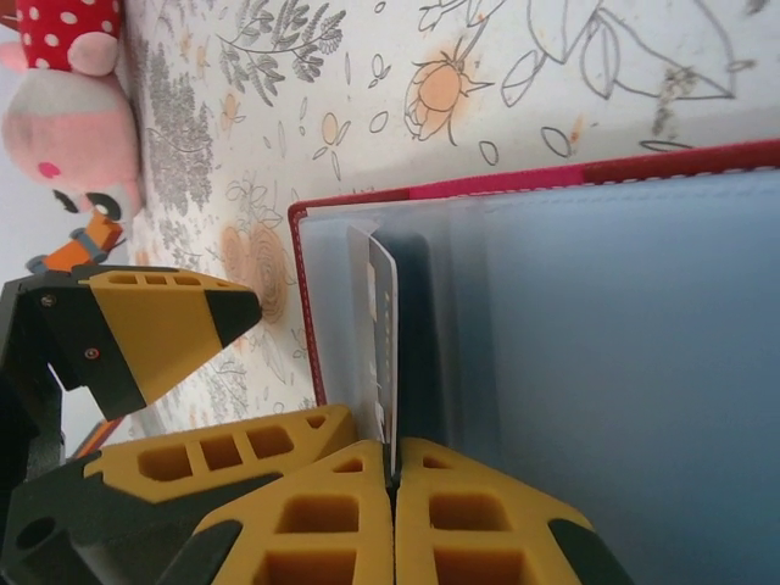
The horizontal offset in the image from the tool tip to the card holder near 573,390 is 0.031 m to the right.
To line the gripper up with the card holder near 573,390 in its own frame, it must move 0.019 m up.
